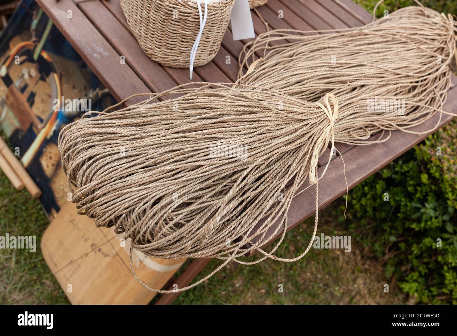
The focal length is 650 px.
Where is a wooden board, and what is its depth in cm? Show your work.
Location: (100, 262)
Endpoints: (44, 236), (160, 287)
Span in the image = √((160 − 44)² + (287 − 236)²) = 127 px
Real span ≈ 31.0 cm
Distance from the camera = focal length × real span ÷ span in the image = 650 × 31.0 ÷ 127 = 158.7 cm
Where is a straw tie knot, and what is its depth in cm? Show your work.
Location: (324, 136)
Endpoints: (313, 183), (334, 95)
Span in the image = √((334 − 313)² + (183 − 95)²) = 90 px
Real span ≈ 17.5 cm
Distance from the camera = focal length × real span ÷ span in the image = 650 × 17.5 ÷ 90 = 126.4 cm
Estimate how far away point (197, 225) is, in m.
1.148
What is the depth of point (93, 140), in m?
1.191
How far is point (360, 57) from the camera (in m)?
1.424
